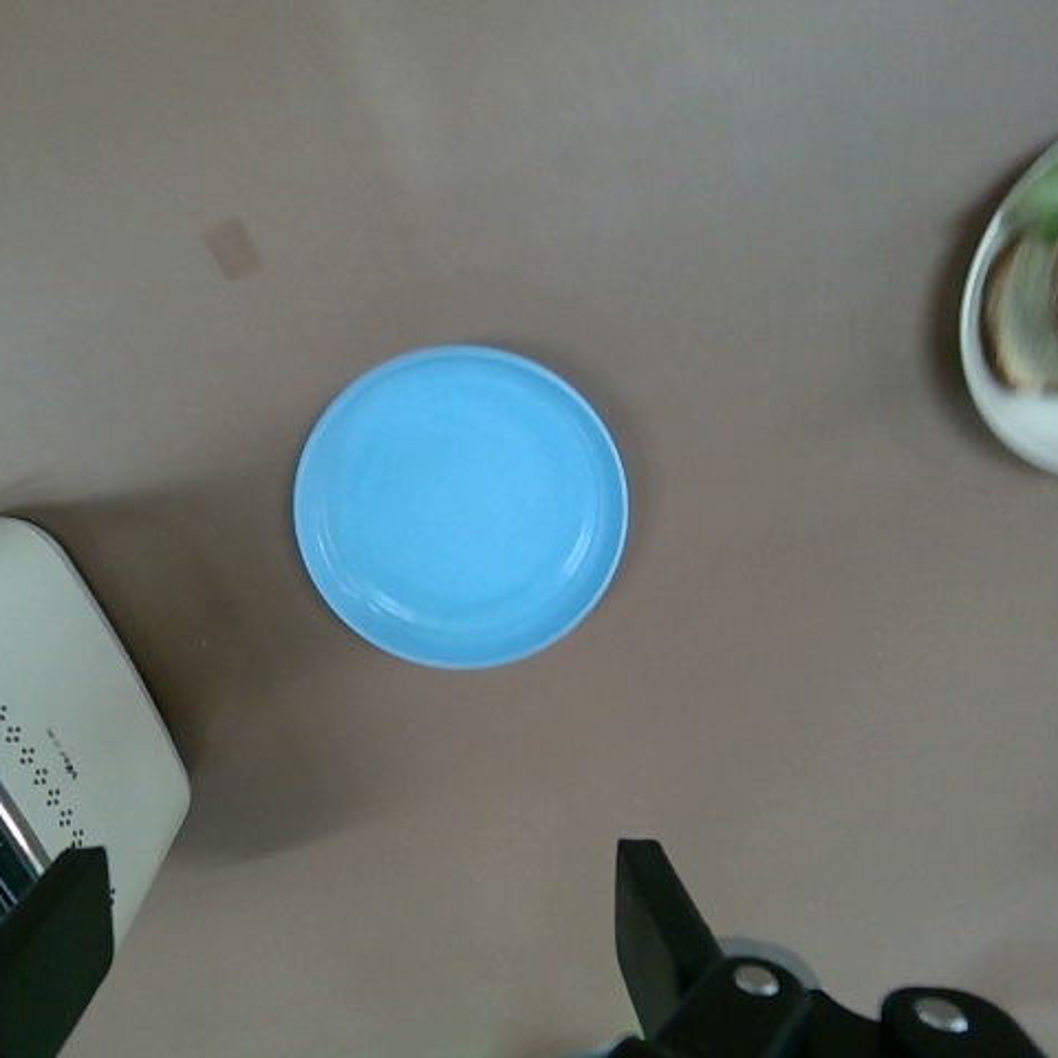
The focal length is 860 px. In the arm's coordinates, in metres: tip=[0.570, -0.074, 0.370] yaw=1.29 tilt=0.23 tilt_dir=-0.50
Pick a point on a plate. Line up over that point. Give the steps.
Plate: at (463, 483)
Spot straight below the gripper: (437, 450)
Error right in the picture ≈ 0.015 m
Error up in the picture ≈ -0.021 m
Picture right, in the arm's axes = (cos(yaw), sin(yaw)) = (cos(1.29), sin(1.29)) = (0.277, 0.961)
Picture up, in the arm's axes = (-sin(yaw), cos(yaw)) = (-0.961, 0.277)
Move = error right × picture right + error up × picture up = 0.015 × (0.277, 0.961) + (-0.021) × (-0.961, 0.277) = (0.024, 0.009) m
Target = tip + move = (0.570, -0.074) + (0.024, 0.009) = (0.594, -0.065) m
Distance to move = √(0.024² + 0.009²) = 0.026 m
Lined up already (within 0.02 m)? 0.026 ≥ 0.02, so no
